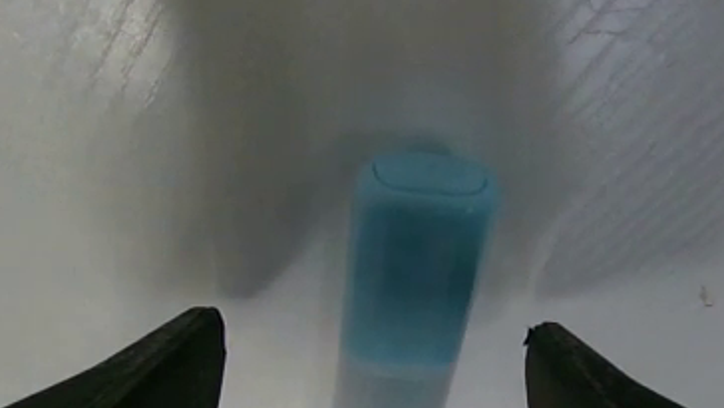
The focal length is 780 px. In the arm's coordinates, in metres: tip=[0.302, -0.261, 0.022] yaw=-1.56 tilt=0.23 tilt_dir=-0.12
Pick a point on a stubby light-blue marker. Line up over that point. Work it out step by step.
Stubby light-blue marker: at (426, 205)
Going straight down, the gripper lands at: (370, 329)
Gap right in the image ~ 0.009 m
Gap up in the image ~ 0.033 m
Image right, in the arm's axes = (cos(yaw), sin(yaw)) = (cos(-1.56), sin(-1.56)) = (0.011, -1.000)
Image up, in the arm's axes = (-sin(yaw), cos(yaw)) = (1.000, 0.011)
Move = gap right * image right + gap up * image up = 0.009 * (0.011, -1.000) + 0.033 * (1.000, 0.011) = (0.033, -0.009) m
New position = tip + move = (0.302, -0.261) + (0.033, -0.009) = (0.335, -0.270) m
Length of the move = sqrt(0.033**2 + (-0.009)**2) = 0.034 m
Already lined up (within 0.02 m)? 0.034 >= 0.02, so no
